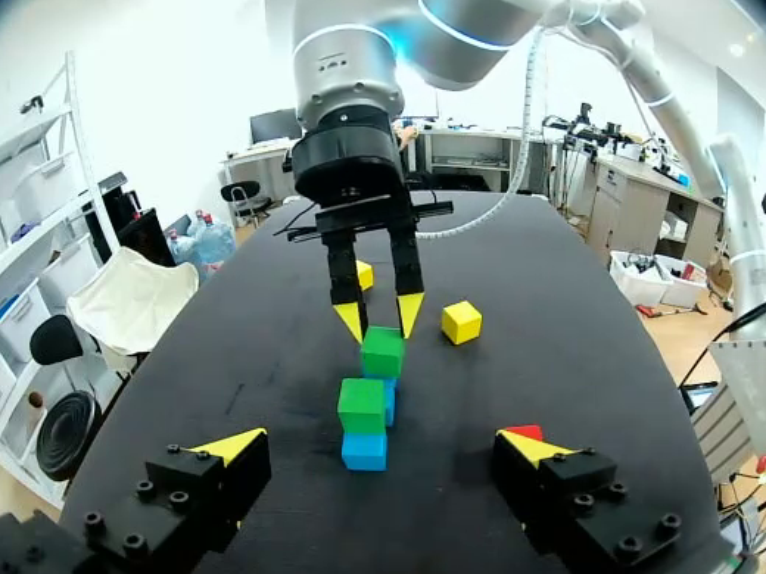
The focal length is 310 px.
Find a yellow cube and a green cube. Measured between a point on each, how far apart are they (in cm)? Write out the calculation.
Yellow cube: at (461, 321), depth ≈ 30.8 cm
Green cube: at (360, 395), depth ≈ 21.7 cm
Offset in the image plane ≈ 11.0 cm
Depth offset = 30.8 - 21.7 = 9.1 cm
Distance = √(offset in the image plane² + depth offset²) = √(11.0² + 9.1²) = 14.3 cm
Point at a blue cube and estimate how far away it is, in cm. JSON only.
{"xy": [363, 451], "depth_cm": 21.0}
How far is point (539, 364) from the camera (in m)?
0.293
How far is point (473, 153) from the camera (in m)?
2.465
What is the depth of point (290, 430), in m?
0.261
